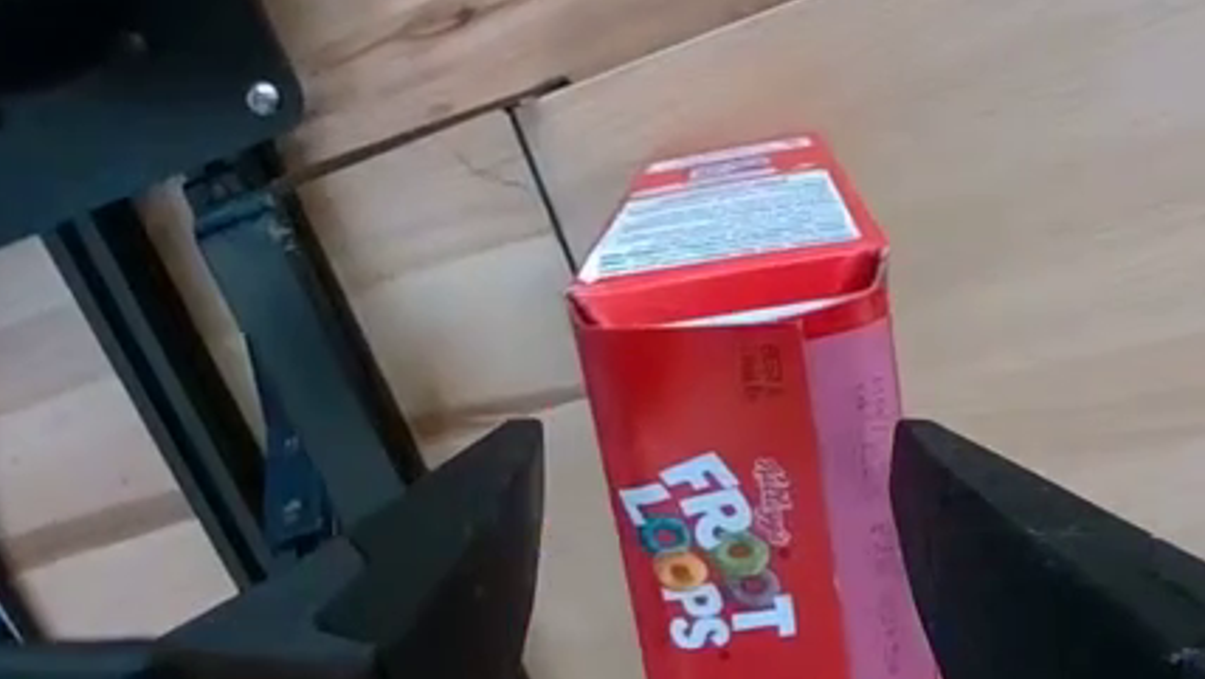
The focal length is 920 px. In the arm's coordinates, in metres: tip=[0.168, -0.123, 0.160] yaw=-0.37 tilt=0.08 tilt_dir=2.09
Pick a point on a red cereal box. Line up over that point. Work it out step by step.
Red cereal box: pixel (747, 469)
Going straight down, the gripper lands at: (731, 454)
Error right in the picture: about 0.002 m
Error up in the picture: about -0.002 m
Picture right, in the arm's axes = (cos(yaw), sin(yaw)) = (cos(-0.37), sin(-0.37)) = (0.932, -0.362)
Picture up, in the arm's axes = (-sin(yaw), cos(yaw)) = (0.362, 0.932)
Move = error right * picture right + error up * picture up = 0.002 * (0.932, -0.362) + (-0.002) * (0.362, 0.932) = (0.001, -0.003) m
New position = tip + move = (0.168, -0.123) + (0.001, -0.003) = (0.169, -0.126) m
Length of the move = sqrt(0.001^2 + (-0.003)^2) = 0.003 m
Lined up before the move (within 0.02 m)? 0.003 < 0.02, so yes
